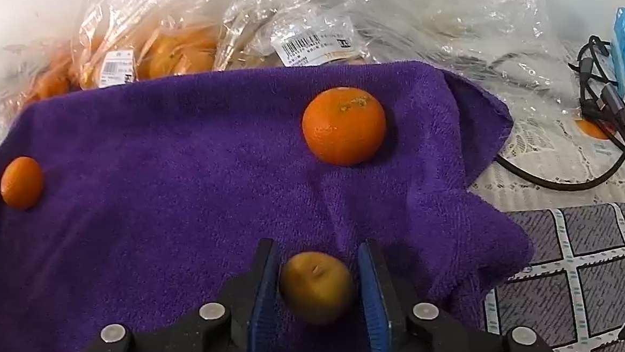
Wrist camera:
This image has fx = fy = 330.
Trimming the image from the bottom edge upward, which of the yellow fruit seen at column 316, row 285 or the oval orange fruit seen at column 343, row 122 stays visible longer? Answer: The oval orange fruit
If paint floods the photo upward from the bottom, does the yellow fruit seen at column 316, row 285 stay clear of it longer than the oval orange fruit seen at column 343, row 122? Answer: No
